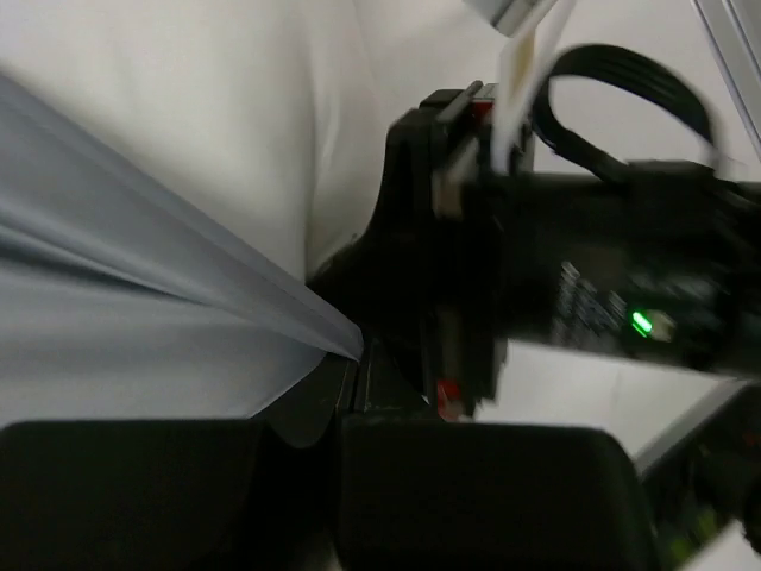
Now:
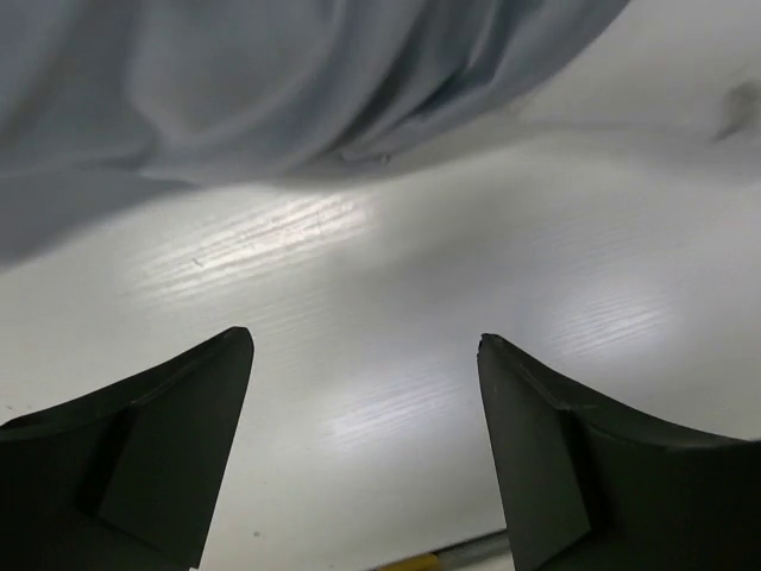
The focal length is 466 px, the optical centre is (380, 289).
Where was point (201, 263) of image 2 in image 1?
out of view
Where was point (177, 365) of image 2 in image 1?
on the gripper
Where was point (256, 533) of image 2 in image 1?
out of view
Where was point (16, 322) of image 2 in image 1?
out of view
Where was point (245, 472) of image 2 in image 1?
out of view
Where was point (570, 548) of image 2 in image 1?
on the gripper
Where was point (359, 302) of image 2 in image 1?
out of view
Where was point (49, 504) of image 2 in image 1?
on the gripper
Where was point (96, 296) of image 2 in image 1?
out of view
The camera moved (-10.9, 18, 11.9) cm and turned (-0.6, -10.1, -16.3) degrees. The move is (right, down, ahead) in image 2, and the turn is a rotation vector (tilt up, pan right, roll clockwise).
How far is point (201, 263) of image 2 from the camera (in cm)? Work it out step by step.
Same point in image 1: out of view, so can't triangulate
Estimated depth: about 26.5 cm
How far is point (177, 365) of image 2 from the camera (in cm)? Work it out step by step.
Same point in image 1: it moves with the camera, so can't triangulate
Estimated depth: about 10.7 cm
